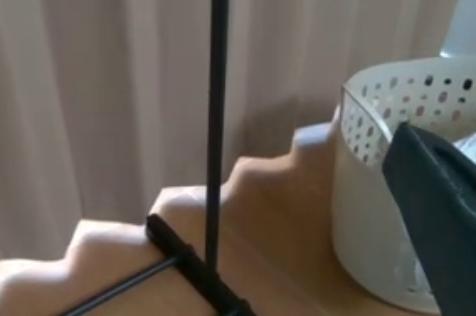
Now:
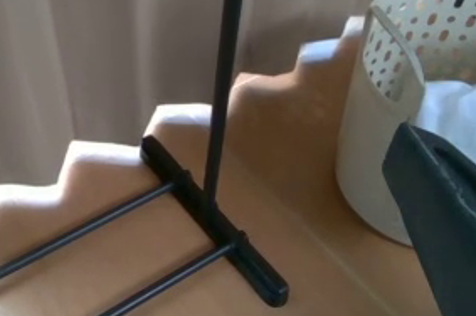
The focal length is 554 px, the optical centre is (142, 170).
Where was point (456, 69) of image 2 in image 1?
hidden
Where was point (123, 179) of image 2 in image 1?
[130, 256]
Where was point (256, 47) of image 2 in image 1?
[252, 130]
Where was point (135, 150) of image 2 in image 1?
[140, 229]
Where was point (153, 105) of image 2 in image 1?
[158, 187]
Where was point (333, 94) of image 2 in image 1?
[326, 173]
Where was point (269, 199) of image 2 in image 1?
[273, 274]
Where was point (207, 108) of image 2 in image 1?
[205, 190]
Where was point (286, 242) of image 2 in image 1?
[293, 315]
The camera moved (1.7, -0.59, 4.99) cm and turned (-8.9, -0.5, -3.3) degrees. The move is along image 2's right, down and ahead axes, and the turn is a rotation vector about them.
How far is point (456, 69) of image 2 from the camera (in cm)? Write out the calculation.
Match in image 1: hidden, so can't triangulate
Depth by eye ≈ 102.7 cm
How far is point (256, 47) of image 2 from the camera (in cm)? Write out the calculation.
Match in image 1: (252, 130)
Lens distortion: small
With the camera's turn undone = (252, 130) rotated by (8.9, 0.5, 3.3) degrees = (264, 48)
Disparity in x = 264 − 256 = 8 px, too small to triangulate
Depth by eye ≈ 113.8 cm
